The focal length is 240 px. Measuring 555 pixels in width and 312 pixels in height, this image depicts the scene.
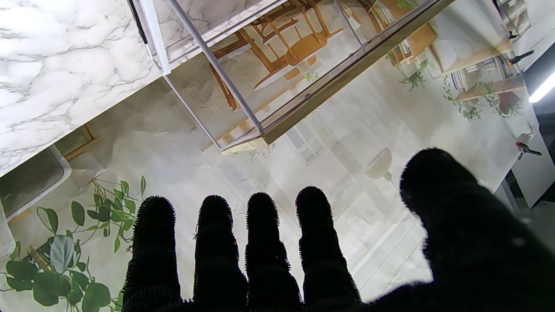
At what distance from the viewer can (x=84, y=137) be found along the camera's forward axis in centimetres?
57.2

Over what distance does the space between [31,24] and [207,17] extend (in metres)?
0.228

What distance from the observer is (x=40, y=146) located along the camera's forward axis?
0.380m

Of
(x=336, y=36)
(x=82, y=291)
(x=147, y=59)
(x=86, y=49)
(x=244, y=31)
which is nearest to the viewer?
(x=86, y=49)

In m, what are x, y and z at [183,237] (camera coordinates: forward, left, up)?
(0.603, 0.226, -0.201)

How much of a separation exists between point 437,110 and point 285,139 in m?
0.696

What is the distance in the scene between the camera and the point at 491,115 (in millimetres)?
1097

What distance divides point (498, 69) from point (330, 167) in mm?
1096

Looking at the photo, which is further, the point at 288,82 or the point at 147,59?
the point at 288,82

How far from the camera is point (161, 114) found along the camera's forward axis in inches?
24.31

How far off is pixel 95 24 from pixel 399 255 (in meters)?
0.958

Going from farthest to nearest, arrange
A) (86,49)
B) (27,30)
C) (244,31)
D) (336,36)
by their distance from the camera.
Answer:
(336,36) > (244,31) > (86,49) > (27,30)

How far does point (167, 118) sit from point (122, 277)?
0.408 meters

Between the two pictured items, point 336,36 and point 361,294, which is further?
point 336,36

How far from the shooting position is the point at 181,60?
1.448 feet

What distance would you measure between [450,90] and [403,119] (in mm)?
351

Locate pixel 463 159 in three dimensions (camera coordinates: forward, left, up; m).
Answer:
(0.976, -0.796, -0.004)

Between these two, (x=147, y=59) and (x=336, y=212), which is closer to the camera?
(x=147, y=59)

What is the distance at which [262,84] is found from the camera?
0.705 metres

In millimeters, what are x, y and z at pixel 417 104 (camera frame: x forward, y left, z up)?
(926, -571, 212)

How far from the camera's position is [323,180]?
0.734 m

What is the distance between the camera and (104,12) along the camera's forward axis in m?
0.226

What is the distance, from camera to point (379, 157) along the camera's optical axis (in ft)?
2.657
